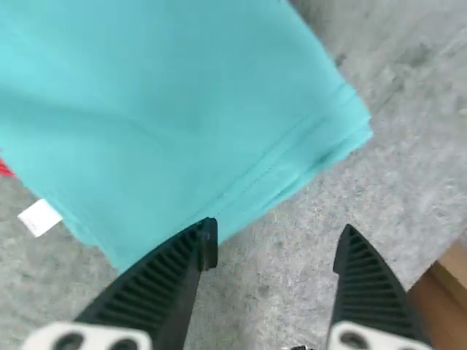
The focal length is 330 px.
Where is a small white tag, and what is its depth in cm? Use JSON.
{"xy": [40, 216], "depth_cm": 15.9}
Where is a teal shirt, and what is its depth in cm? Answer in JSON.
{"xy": [168, 103], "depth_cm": 16.2}
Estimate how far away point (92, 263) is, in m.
0.246
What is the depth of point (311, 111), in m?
0.140
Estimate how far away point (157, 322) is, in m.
0.082
